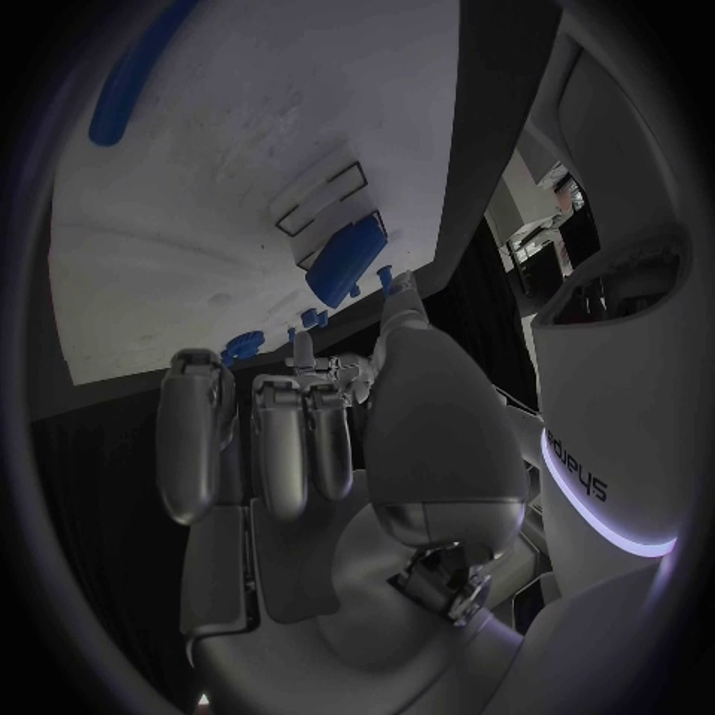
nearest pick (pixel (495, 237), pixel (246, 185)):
pixel (246, 185)
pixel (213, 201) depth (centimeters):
7.8
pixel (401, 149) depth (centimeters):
9.7
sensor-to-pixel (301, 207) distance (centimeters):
10.0
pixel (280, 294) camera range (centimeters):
20.9
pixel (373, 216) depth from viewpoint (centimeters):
12.2
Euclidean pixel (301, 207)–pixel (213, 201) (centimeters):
4.9
